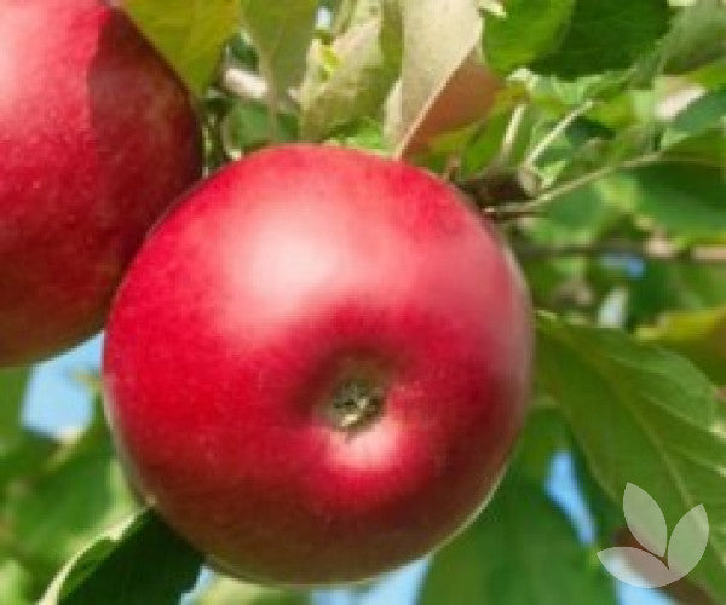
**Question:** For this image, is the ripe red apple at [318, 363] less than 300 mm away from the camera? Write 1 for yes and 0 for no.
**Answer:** 0

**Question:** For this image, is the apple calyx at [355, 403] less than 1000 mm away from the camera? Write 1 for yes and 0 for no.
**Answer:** 1

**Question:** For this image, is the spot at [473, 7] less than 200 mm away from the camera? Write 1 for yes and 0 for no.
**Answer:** 0

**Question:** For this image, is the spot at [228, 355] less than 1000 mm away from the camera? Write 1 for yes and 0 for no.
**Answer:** 1

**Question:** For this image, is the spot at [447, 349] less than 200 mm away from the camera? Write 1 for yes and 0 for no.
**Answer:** 0

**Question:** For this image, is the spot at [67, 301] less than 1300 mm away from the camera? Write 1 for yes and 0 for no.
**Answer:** 1

